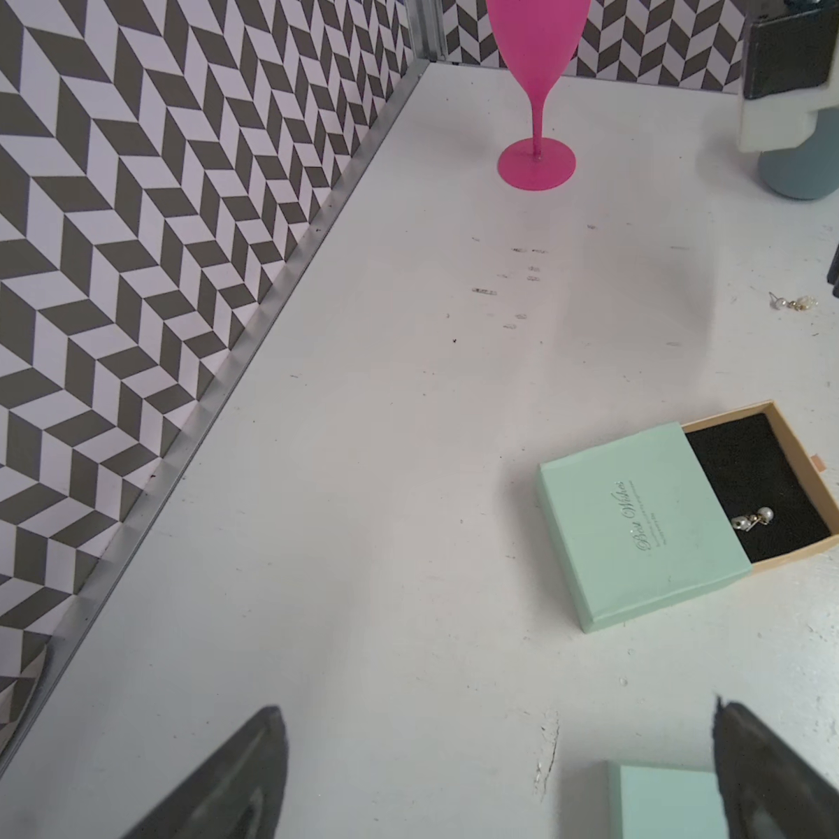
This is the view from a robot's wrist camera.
[request] Should the operator aim the camera further right or left to push the earring seen at (761,517) out of the frame sooner?
[reply] left
[request] Someone directly behind the camera, looking where it looks, wants to face the mint-green jewelry box seen at (649,549). Should they turn right or left?
[reply] right
